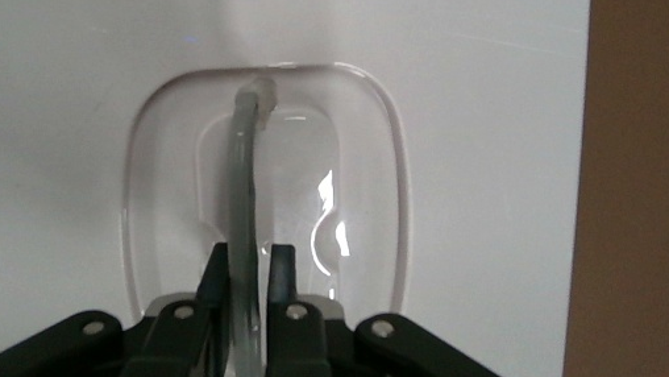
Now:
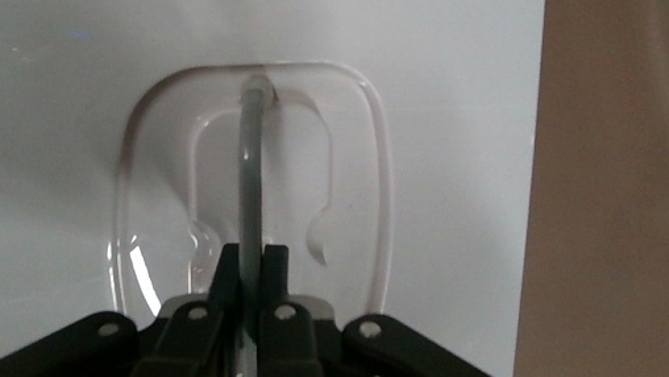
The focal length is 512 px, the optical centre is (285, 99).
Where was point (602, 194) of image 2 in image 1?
[645, 236]
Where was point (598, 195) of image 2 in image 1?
[640, 236]
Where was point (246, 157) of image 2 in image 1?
moved
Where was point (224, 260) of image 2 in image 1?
on the gripper
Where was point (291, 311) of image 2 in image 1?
on the gripper
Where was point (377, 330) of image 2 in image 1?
on the gripper
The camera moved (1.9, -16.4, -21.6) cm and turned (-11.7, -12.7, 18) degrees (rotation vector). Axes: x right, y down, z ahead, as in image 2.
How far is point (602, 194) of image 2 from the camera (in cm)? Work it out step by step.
In image 1: (645, 236)
Lens distortion: small
Corrected for the turn = (645, 236) rotated by (11.7, 12.7, -18) degrees = (857, -13)
Parallax in x = 857 − 602 = 255 px
Pixels from centre = 857 − 285 = 572 px
Depth = (focal length × move right − pixels from centre × move ahead) / parallax = (512 × 1.9 − 572 × (-21.6)) / 255 = (972.8 − (-12355.2)) / 255 = 13328 / 255 = 52.3 cm
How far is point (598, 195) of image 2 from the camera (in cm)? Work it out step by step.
In image 1: (640, 236)
Lens distortion: small
Corrected for the turn = (640, 236) rotated by (11.7, 12.7, -18) degrees = (850, -11)
Parallax in x = 850 − 598 = 252 px
Pixels from centre = 850 − 285 = 565 px
Depth = (focal length × move right − pixels from centre × move ahead) / parallax = (512 × 1.9 − 565 × (-21.6)) / 252 = (972.8 − (-12204)) / 252 = 13176.8 / 252 = 52.3 cm
